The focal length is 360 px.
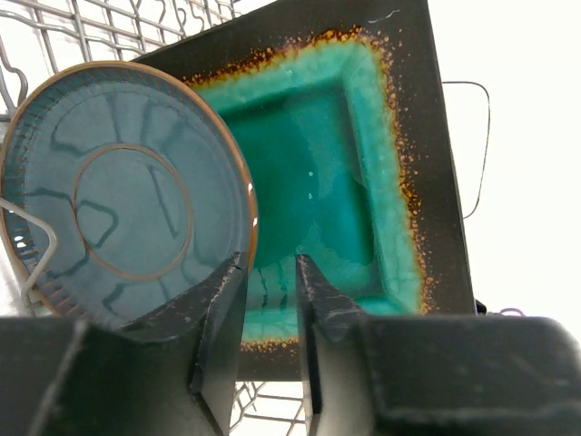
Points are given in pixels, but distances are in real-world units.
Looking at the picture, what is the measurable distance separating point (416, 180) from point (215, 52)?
0.410ft

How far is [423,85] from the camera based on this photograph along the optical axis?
0.532ft

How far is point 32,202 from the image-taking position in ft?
0.595

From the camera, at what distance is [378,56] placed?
0.552 ft

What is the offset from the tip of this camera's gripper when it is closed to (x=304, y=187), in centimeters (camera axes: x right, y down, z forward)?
(1.7, -3.6, 5.2)

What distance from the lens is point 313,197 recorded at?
0.201m

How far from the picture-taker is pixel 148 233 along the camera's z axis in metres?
0.176

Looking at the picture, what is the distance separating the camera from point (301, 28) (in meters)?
0.175

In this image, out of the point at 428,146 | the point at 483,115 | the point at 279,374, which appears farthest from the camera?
the point at 483,115

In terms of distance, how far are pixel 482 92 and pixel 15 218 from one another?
1.400ft

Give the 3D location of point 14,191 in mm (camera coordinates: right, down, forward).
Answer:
(-137, -15, 179)

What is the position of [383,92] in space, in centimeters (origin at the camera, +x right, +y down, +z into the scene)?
(4.8, -6.2, 17.2)

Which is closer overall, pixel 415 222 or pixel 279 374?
pixel 415 222

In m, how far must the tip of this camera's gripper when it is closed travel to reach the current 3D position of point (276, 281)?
0.071

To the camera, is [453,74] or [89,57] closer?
[89,57]

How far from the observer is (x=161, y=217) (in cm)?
17.4

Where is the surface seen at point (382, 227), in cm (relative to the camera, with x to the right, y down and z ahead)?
(5.2, 0.3, 18.8)

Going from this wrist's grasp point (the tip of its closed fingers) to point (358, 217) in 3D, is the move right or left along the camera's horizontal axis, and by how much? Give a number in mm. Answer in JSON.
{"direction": "right", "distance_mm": 46}

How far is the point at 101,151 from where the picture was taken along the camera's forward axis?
17.5cm

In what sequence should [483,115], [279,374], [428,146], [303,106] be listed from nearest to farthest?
[428,146] → [303,106] → [279,374] → [483,115]

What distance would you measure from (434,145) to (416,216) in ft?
0.117

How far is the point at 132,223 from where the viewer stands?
17.7 centimetres

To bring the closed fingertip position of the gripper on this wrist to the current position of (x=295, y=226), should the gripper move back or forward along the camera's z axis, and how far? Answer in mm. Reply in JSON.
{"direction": "forward", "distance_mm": 59}

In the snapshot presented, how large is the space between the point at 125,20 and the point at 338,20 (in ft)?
0.639

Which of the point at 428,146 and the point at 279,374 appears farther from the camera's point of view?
the point at 279,374
